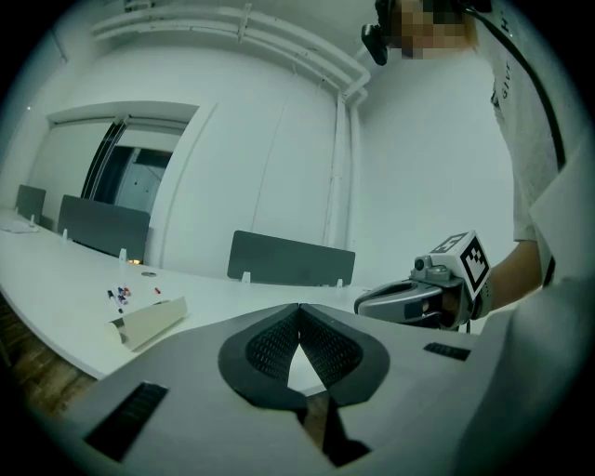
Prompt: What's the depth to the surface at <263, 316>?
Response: 93 mm.

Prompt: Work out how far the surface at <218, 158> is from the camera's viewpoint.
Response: 727 mm.

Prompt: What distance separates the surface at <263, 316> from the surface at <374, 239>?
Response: 1281 mm.

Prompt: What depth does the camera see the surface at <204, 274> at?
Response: 687 mm.

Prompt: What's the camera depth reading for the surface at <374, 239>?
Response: 1163 mm.

